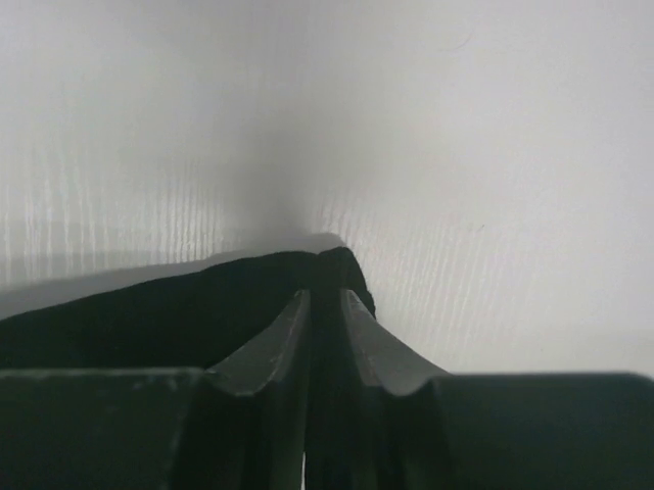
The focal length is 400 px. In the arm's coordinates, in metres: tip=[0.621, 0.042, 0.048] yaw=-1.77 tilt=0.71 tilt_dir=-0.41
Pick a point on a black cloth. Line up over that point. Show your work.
Black cloth: at (154, 307)
Where the gripper would land: (318, 283)
Error right in the picture ≈ -0.065 m
Error up in the picture ≈ -0.007 m
Picture right, in the arm's axes = (cos(yaw), sin(yaw)) = (cos(-1.77), sin(-1.77)) = (-0.198, -0.980)
Picture up, in the arm's axes = (-sin(yaw), cos(yaw)) = (0.980, -0.198)
Move = error right × picture right + error up × picture up = -0.065 × (-0.198, -0.980) + (-0.007) × (0.980, -0.198) = (0.006, 0.065) m
Goal = tip + move = (0.621, 0.042) + (0.006, 0.065) = (0.627, 0.107) m
Length of the move = √(0.006² + 0.065²) = 0.065 m
Lined up already (within 0.02 m)? 0.065 ≥ 0.02, so no
